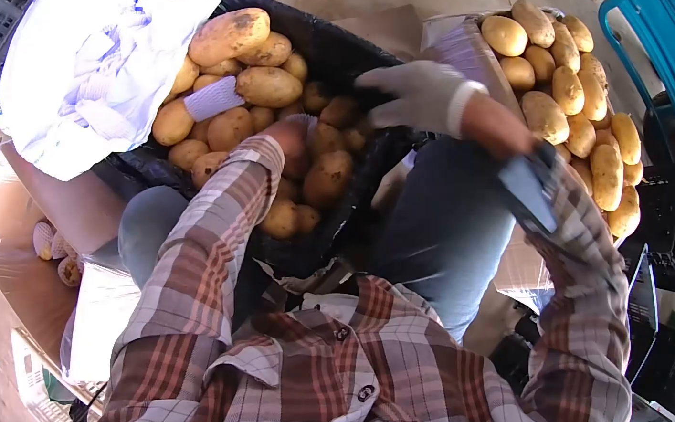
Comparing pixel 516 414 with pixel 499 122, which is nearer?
pixel 516 414

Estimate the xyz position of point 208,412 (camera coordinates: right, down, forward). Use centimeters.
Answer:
(-7.9, 12.7, 14.0)

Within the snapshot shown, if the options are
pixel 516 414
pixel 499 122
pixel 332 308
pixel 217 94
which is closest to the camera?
pixel 516 414

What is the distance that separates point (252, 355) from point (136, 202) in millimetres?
265

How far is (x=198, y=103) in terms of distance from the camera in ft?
1.421

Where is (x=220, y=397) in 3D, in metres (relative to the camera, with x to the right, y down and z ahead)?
(-0.077, 0.127, 0.160)

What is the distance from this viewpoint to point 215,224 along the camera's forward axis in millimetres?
258

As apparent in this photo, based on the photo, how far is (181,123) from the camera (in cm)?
44.2

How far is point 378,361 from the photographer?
0.225 meters

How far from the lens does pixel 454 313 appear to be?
347mm

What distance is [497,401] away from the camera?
0.158 metres

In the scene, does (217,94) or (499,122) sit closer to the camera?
(499,122)

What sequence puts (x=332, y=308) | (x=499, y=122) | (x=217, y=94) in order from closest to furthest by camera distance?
(x=499, y=122), (x=332, y=308), (x=217, y=94)

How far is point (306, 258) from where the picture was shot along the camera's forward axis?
1.288 ft

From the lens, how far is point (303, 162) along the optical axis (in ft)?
1.662

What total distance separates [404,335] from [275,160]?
0.244 metres

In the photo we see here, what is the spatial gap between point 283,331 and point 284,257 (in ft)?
0.392

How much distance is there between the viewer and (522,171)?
19.9cm

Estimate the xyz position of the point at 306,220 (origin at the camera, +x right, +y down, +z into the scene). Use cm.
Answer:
(-4.6, 1.4, 44.5)

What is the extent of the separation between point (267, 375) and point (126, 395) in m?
0.105

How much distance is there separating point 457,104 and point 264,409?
27.5 centimetres

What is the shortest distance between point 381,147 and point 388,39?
49.8 cm
